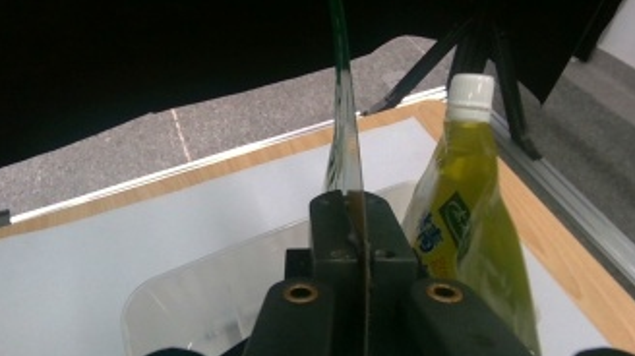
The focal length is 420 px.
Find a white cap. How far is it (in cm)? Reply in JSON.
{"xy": [473, 86], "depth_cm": 19.0}
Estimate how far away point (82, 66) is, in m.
1.074
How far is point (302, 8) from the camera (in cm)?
120.4
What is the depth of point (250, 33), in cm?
120.4
